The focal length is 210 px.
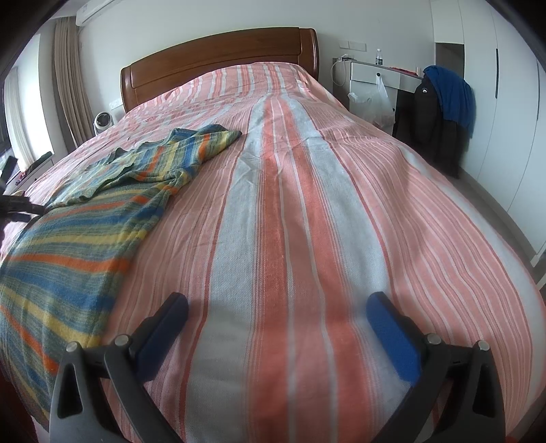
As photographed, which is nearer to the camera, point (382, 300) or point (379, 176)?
point (382, 300)

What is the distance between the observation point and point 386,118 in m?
1.20

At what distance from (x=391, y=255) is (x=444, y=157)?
1.71 meters

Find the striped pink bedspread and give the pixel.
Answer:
(306, 191)

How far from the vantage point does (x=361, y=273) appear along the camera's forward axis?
10.2 centimetres

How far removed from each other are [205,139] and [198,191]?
124mm

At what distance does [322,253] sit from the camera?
0.11m

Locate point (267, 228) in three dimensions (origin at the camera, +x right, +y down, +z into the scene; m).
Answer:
(-0.005, -0.003, 0.129)

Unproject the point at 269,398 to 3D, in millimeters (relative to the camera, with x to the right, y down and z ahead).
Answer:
(-2, 63, 62)

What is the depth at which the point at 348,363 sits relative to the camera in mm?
70

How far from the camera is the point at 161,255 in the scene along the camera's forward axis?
0.12 m

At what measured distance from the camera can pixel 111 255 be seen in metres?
0.11

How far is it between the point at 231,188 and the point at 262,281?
0.300ft

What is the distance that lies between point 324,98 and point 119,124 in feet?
3.99

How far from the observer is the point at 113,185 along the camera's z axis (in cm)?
19.9

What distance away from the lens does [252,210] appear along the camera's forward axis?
0.14 meters

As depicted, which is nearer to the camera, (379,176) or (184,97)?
(379,176)

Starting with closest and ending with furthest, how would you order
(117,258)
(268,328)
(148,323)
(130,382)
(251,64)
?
(130,382)
(148,323)
(268,328)
(117,258)
(251,64)

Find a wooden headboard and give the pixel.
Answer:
(218, 55)
